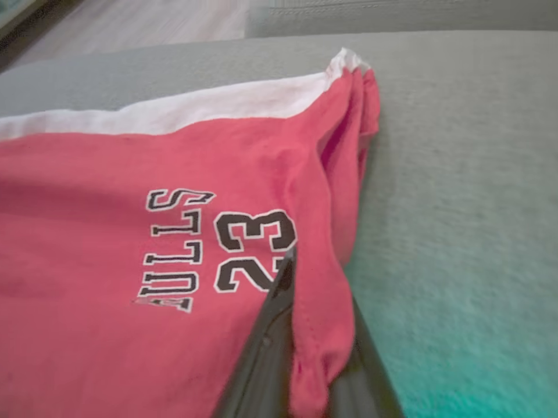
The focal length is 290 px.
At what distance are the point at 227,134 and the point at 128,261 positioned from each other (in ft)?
0.24

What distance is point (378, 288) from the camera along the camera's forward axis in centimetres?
9.4

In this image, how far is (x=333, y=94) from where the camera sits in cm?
13.8

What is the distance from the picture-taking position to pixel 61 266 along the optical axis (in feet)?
0.41

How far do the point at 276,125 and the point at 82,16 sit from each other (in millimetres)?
2224

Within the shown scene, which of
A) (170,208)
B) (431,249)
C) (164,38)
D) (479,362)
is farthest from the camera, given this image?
(164,38)

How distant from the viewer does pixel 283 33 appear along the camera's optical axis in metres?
0.36

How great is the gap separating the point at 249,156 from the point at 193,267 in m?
0.06

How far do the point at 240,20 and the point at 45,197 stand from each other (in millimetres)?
1236

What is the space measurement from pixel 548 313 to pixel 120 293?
145 mm

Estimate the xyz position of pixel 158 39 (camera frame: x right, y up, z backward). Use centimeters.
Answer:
(-48.9, 69.2, -126.5)

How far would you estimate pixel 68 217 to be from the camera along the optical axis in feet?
0.46

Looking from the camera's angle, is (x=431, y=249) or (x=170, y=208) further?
(x=170, y=208)

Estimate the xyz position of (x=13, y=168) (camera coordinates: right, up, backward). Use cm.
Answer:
(-13.1, 2.0, -15.2)

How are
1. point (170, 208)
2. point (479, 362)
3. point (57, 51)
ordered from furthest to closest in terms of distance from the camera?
point (57, 51), point (170, 208), point (479, 362)

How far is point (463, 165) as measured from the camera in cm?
11.3

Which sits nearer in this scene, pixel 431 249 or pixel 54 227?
pixel 431 249

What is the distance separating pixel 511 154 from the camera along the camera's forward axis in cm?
11.0

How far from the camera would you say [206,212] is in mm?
119

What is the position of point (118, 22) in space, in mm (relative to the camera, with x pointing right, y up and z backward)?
(-790, 921, -1532)

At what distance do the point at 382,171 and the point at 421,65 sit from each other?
8.7cm

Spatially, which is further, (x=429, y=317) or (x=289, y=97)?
(x=289, y=97)

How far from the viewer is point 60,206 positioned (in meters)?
0.14
